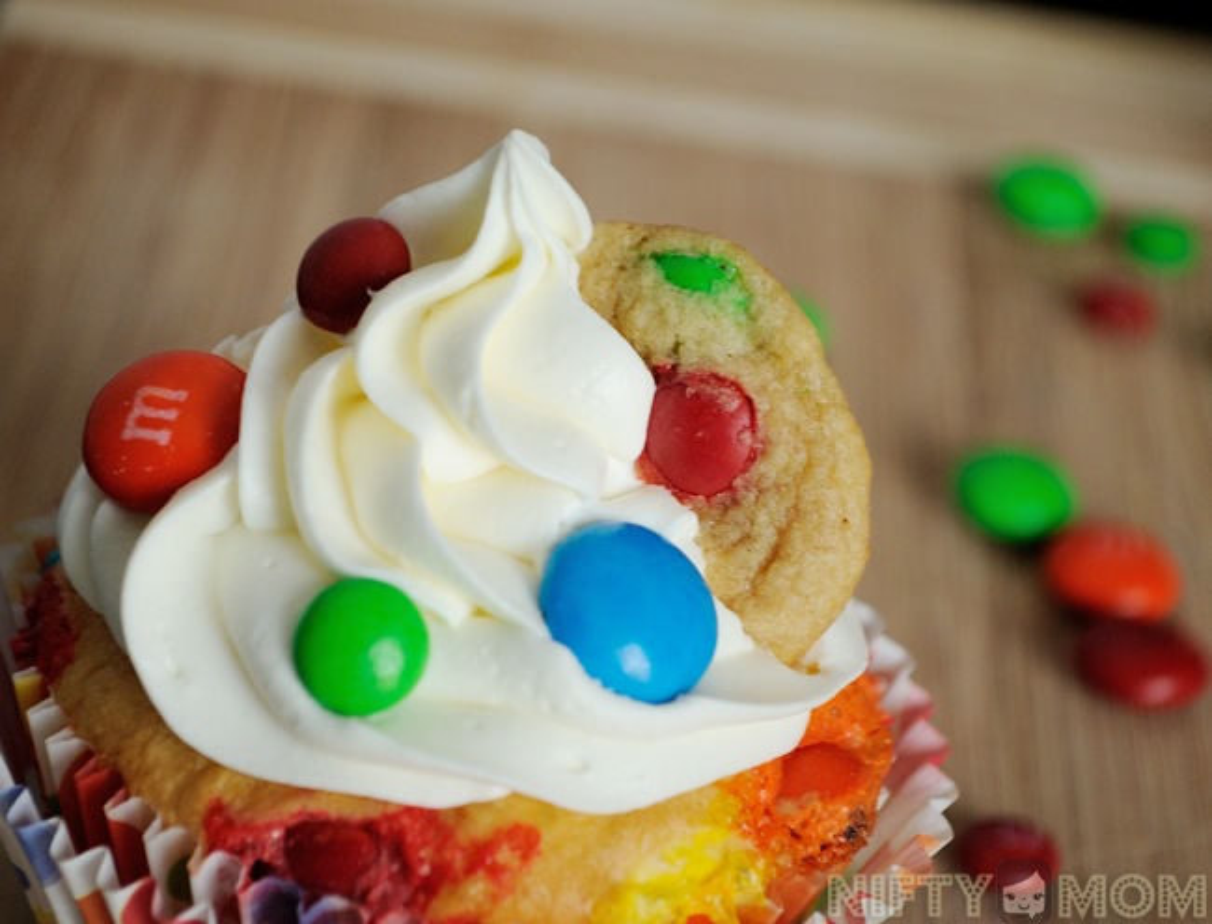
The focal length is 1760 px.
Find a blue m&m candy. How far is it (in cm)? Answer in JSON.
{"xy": [631, 610], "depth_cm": 12.0}
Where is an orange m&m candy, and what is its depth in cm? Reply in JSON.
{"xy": [163, 425], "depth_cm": 12.8}
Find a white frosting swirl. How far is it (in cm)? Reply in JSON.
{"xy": [435, 524], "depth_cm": 12.4}
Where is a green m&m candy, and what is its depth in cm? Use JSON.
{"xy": [360, 647], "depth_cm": 11.8}
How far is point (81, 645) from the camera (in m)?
0.14
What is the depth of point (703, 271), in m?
0.14
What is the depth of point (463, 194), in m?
0.13
